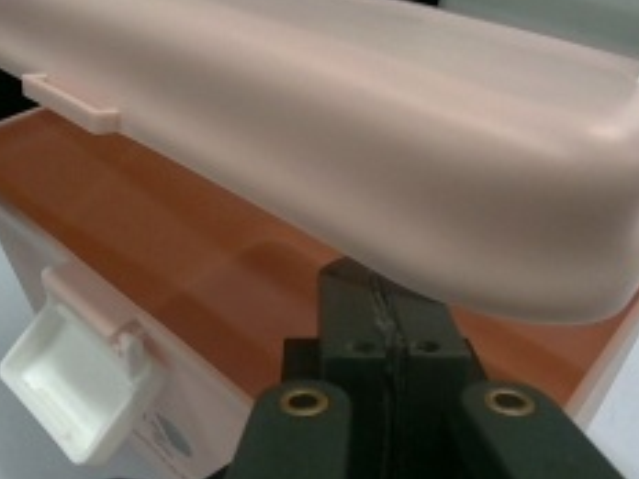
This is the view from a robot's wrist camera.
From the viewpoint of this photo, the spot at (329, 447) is six centimetres away.
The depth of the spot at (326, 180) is eight centimetres.
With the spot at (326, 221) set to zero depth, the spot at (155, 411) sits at ten centimetres.
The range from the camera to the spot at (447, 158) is seven centimetres.
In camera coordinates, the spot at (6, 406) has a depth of twenty-eight centimetres.
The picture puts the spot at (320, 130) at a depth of eight centimetres.
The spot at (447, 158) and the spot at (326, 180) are two centimetres apart.
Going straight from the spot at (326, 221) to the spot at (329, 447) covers three centimetres.
